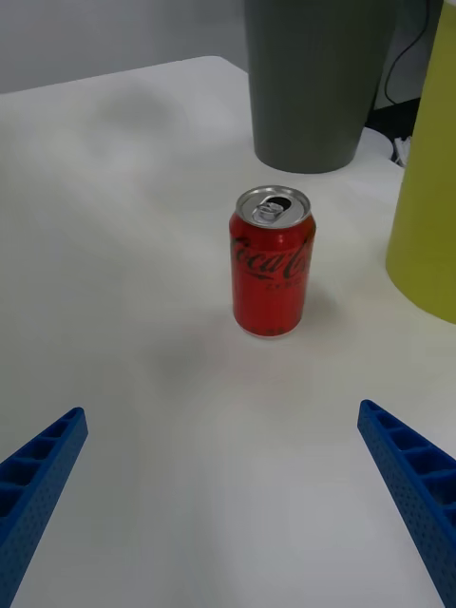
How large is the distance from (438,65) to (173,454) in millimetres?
343

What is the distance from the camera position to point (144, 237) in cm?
45.6

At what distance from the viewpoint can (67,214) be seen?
0.495 m

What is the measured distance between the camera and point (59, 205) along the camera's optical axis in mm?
509

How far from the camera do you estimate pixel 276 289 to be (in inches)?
11.55

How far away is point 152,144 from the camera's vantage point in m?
0.636

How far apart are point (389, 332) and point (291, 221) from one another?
161 mm

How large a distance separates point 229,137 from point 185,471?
0.566 meters

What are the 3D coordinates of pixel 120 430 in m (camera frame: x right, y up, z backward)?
(-0.080, -0.095, -0.287)

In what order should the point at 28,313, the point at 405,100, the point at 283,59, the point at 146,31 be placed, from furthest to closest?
the point at 405,100, the point at 146,31, the point at 283,59, the point at 28,313

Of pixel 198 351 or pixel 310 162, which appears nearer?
pixel 198 351

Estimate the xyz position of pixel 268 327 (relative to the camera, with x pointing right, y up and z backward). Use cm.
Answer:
(3.9, -1.8, -33.1)

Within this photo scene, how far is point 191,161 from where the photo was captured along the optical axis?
59.3cm

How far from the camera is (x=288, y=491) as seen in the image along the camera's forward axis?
256 millimetres

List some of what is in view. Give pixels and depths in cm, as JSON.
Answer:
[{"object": "can", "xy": [272, 261], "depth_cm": 27.1}]

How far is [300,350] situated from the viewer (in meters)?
0.338

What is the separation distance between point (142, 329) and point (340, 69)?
38.2 centimetres

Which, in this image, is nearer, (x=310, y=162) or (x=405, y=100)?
(x=310, y=162)
